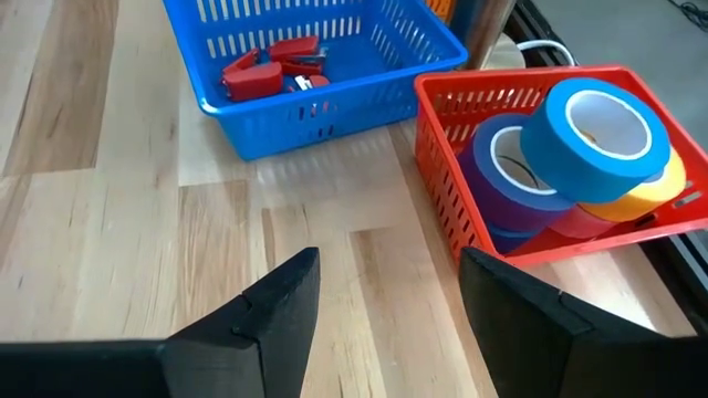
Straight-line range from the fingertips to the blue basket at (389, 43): 21 cm.
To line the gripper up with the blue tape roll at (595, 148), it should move 9 cm to the right and 2 cm up.
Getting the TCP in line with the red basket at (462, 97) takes 5 cm to the right and 4 cm up.
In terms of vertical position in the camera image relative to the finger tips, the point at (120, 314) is further down.
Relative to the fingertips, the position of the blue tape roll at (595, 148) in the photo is higher.
